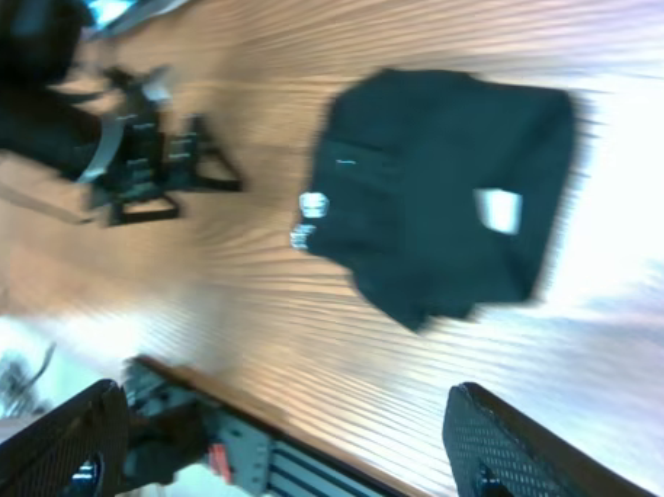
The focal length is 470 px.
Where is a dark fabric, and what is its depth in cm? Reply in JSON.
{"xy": [436, 134], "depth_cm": 35.5}
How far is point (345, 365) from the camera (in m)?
0.458
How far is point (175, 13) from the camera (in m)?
0.611
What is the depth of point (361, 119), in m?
0.396
